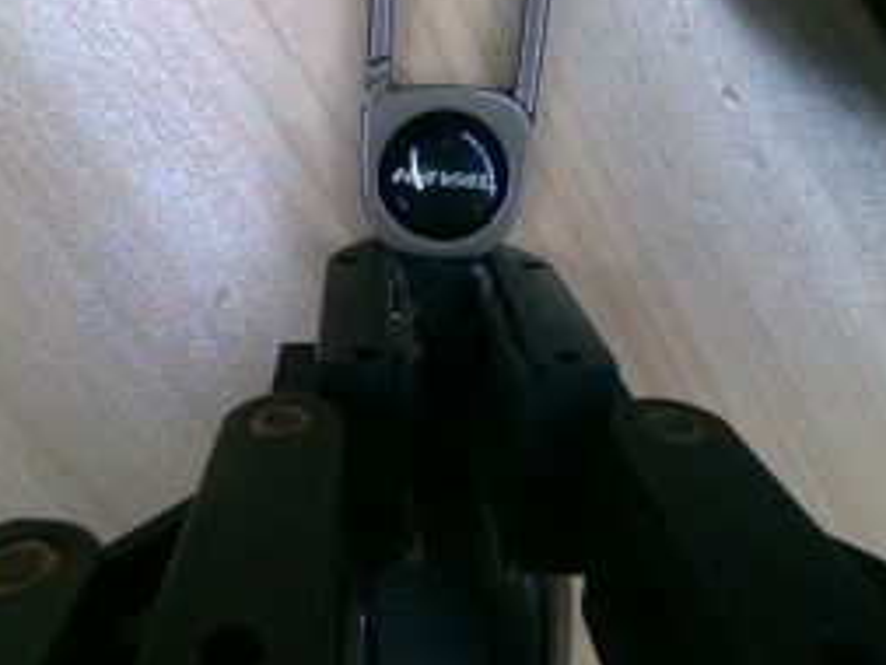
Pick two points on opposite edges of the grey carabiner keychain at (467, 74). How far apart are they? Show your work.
Real size ~ 2.1 cm
Edges: (369, 69), (537, 79)
Size in the image = sqrt((537 - 369)**2 + (79 - 69)**2) = 168 px
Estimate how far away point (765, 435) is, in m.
0.11
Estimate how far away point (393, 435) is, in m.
0.07
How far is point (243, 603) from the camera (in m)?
0.05
